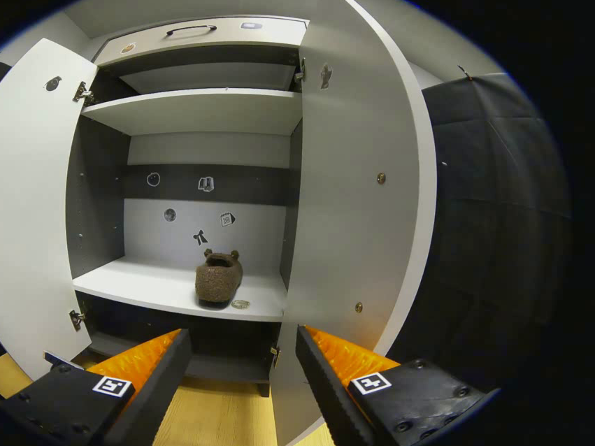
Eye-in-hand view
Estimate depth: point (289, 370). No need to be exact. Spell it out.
Twenty-seven centimetres.
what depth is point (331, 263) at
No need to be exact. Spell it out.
Twenty-two centimetres.
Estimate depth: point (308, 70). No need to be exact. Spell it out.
Twenty-nine centimetres.
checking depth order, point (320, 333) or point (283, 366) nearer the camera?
Point (320, 333).
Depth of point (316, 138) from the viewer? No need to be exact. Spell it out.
Twenty-eight centimetres.
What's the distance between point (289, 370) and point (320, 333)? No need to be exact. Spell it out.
Twenty-two centimetres.
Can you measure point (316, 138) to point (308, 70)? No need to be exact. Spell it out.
Fifteen centimetres.
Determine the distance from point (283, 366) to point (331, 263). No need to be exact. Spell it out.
Twenty-four centimetres.
